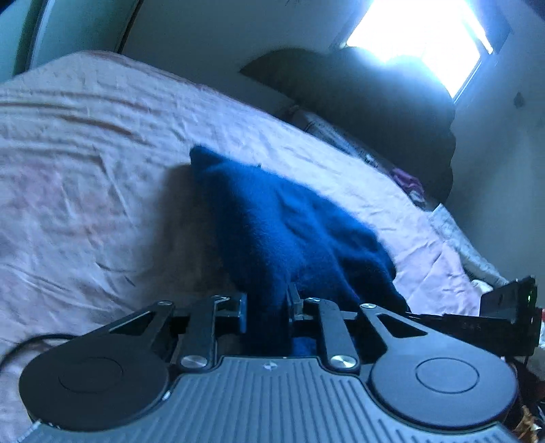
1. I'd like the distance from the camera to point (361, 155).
Around 109.7 centimeters.
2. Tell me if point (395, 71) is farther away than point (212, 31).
Yes.
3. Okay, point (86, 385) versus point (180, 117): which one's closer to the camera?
Point (86, 385).
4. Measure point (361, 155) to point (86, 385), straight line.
Around 122.0 centimeters.
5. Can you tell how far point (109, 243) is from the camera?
Around 16.1 centimeters.
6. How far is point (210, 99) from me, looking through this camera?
Around 52.6 centimeters.
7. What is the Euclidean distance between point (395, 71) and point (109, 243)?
Around 173.6 centimeters.
